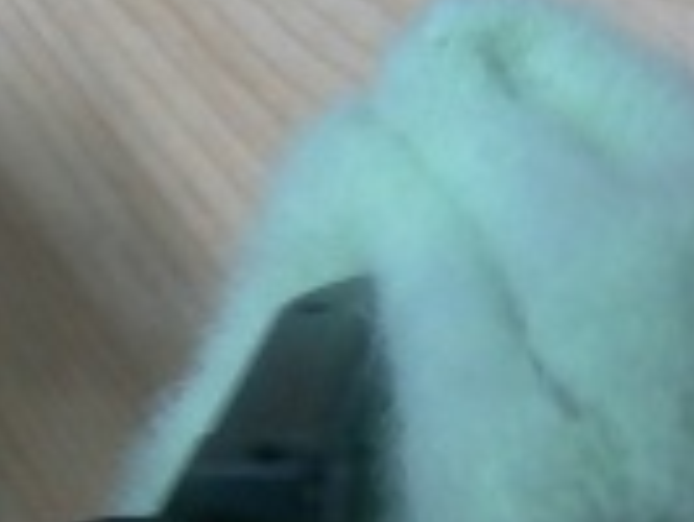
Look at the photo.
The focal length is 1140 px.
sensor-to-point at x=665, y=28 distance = 14 centimeters
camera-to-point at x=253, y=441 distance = 8 centimeters
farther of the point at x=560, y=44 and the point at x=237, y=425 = the point at x=560, y=44
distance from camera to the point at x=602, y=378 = 8 centimeters
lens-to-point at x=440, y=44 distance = 11 centimeters
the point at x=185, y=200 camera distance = 17 centimeters
